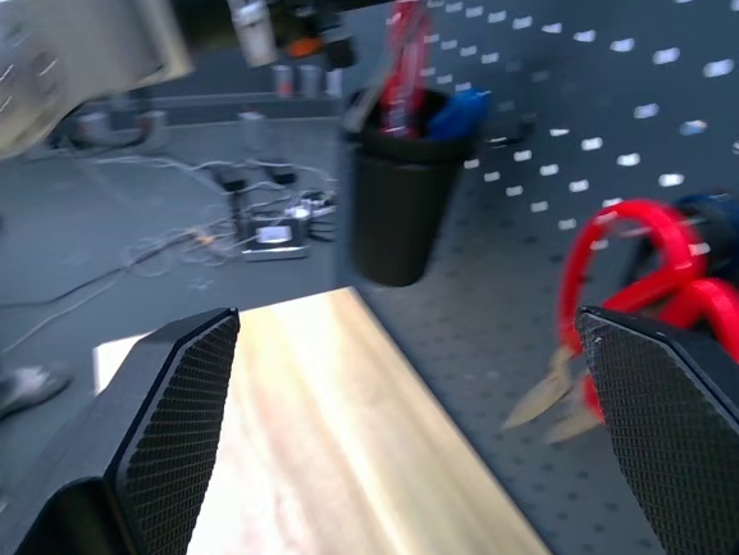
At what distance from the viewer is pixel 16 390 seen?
44.14 inches

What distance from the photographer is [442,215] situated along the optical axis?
308mm

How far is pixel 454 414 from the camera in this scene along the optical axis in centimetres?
45.8

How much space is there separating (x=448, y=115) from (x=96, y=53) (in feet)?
0.536

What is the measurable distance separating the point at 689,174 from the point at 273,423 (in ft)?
1.190

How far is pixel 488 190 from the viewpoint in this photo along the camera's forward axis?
337mm

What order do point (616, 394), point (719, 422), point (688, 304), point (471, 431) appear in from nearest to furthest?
point (719, 422), point (616, 394), point (688, 304), point (471, 431)

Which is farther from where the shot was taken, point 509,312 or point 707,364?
point 509,312

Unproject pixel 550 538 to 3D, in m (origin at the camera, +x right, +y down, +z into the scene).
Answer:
(0.131, 0.189, 0.365)

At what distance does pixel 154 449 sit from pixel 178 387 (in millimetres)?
10

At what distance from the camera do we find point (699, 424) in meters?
0.070

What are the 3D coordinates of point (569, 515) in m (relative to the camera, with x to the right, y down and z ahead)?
(0.134, 0.160, 0.340)

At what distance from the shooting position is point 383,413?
462 millimetres

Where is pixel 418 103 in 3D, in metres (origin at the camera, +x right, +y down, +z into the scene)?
(0.029, -0.105, 0.305)

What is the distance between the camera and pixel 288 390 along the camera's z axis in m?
0.477

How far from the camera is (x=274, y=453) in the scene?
1.378 ft

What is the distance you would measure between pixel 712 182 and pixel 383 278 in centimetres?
18.7

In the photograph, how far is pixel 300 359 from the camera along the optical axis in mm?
513

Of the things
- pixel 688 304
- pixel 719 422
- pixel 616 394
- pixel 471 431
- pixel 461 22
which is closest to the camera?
pixel 719 422

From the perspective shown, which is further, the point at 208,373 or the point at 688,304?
the point at 688,304

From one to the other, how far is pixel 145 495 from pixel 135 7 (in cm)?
19.2

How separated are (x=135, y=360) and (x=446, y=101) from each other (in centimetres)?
28.0
